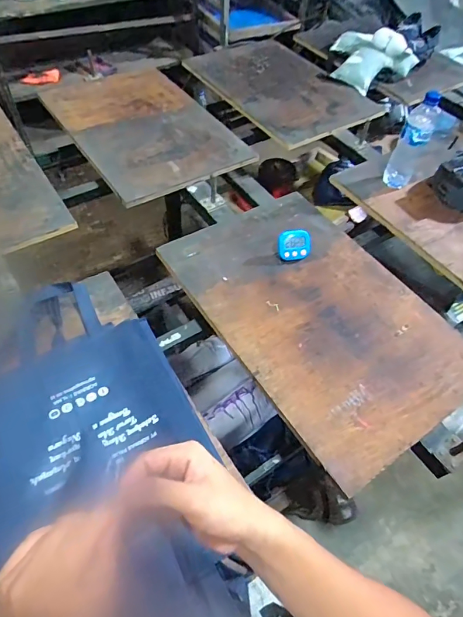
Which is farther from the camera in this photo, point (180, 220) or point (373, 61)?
point (180, 220)

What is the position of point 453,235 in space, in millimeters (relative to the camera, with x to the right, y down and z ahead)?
(535, -177, 981)

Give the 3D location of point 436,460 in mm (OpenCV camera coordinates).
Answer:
(342, 254, 679)

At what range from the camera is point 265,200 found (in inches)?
42.87

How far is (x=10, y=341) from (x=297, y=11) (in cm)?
258.1

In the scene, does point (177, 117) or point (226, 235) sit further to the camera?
point (177, 117)

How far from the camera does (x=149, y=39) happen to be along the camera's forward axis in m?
2.355

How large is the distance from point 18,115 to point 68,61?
0.421 m

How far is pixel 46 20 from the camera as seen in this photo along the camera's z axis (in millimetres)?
2035

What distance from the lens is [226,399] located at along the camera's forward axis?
140.7 cm

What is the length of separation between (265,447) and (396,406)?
76.3 cm

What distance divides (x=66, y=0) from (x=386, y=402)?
94.10 inches

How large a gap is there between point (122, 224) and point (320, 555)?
2.051m

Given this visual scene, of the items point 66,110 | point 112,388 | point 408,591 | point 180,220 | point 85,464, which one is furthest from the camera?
point 180,220

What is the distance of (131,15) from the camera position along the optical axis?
2.232m

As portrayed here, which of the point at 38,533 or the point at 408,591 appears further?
the point at 408,591

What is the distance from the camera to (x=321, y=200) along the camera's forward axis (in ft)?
6.444

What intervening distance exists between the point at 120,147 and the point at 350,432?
3.046 ft

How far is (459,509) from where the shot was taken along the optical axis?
157.3 centimetres

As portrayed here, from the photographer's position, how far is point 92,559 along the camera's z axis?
0.307m

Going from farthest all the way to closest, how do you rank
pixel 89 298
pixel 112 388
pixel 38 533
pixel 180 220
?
pixel 180 220 > pixel 89 298 > pixel 112 388 > pixel 38 533

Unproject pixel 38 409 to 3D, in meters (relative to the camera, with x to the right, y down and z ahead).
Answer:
(-0.309, 0.162, 0.654)

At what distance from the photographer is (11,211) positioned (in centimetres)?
93.1
